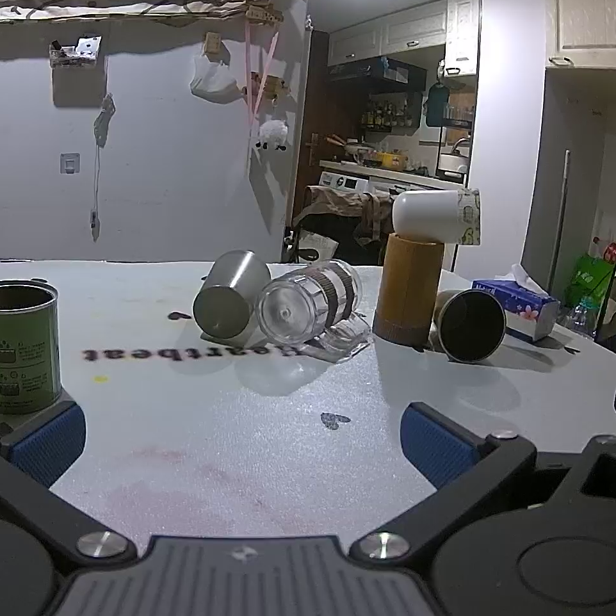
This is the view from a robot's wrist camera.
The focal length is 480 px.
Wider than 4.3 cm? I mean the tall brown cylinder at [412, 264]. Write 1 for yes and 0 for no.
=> 1
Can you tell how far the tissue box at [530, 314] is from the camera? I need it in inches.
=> 21.8 in
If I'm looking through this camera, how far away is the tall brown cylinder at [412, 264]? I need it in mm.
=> 508 mm
